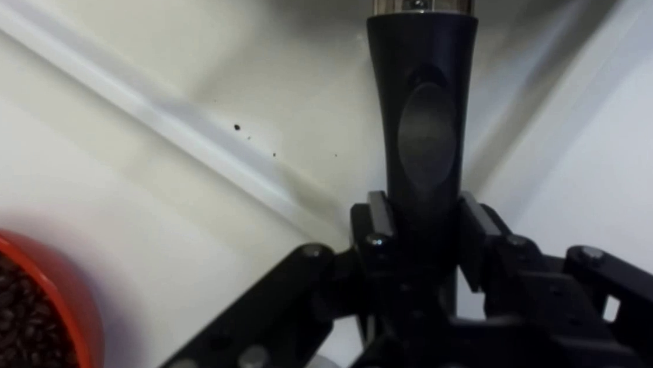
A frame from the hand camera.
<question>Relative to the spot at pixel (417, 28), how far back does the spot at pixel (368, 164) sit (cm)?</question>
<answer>Measured from the camera, the spot at pixel (368, 164) sits behind the spot at pixel (417, 28) by 8.8 cm.</answer>
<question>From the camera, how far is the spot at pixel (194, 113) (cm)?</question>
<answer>From the viewpoint of this photo, the spot at pixel (194, 113) is 23.5 cm away.</answer>
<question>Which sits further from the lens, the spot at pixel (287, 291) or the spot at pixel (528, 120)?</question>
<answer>When the spot at pixel (528, 120) and the spot at pixel (287, 291) are compared by camera distance, the farther is the spot at pixel (528, 120).</answer>
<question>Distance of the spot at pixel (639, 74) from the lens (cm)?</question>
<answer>The camera sees the spot at pixel (639, 74) at a depth of 20.0 cm.</answer>
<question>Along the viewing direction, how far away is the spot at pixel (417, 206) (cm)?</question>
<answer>The depth of the spot at pixel (417, 206) is 15.1 cm.</answer>
